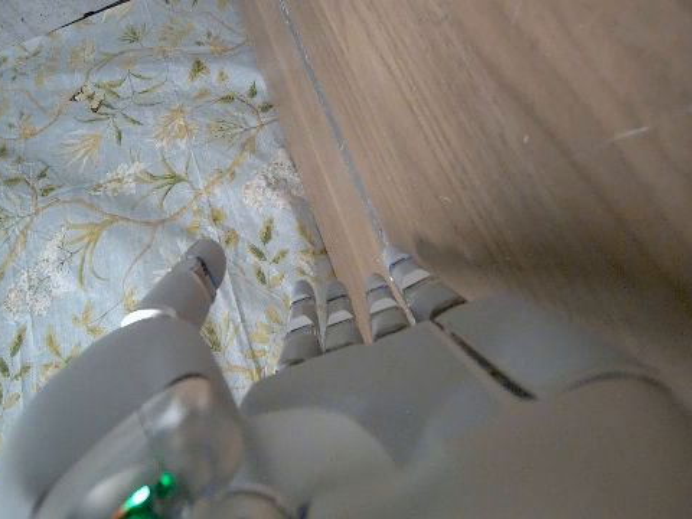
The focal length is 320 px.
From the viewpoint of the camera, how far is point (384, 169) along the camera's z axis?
23.0cm

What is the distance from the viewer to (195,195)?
1.773ft

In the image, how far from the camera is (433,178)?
17.7cm

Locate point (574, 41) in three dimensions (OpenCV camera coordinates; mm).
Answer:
(58, -52, 96)

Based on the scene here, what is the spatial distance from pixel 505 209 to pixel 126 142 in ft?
2.256

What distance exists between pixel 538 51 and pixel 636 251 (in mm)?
58

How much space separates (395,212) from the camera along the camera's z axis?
0.765 ft

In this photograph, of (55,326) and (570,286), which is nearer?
(570,286)

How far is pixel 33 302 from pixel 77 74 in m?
0.479

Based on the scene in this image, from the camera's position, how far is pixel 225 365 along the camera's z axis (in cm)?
42.8

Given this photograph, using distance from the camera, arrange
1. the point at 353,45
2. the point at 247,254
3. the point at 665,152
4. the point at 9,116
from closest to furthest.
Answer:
the point at 665,152, the point at 353,45, the point at 247,254, the point at 9,116

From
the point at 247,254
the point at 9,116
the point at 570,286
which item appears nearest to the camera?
the point at 570,286

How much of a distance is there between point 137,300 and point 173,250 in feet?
0.299

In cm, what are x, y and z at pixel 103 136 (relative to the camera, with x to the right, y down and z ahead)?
(-48.6, -22.8, 57.8)

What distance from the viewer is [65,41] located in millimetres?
657

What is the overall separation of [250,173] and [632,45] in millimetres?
540

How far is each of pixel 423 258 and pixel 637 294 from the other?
119 mm

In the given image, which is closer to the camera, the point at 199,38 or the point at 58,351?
the point at 58,351

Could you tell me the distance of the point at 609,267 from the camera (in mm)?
107

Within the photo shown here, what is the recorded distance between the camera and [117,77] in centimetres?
62.7

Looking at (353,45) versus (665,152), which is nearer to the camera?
(665,152)

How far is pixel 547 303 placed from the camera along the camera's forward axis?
13.3 centimetres

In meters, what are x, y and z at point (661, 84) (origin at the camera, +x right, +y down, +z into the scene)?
(0.067, -0.035, 0.083)
